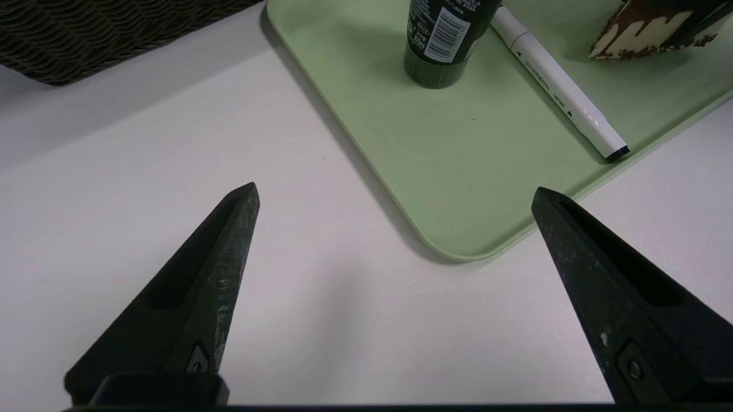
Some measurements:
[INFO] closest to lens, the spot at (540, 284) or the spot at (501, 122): the spot at (540, 284)
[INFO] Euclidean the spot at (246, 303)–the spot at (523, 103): 240 mm
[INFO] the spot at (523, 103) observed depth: 276 mm
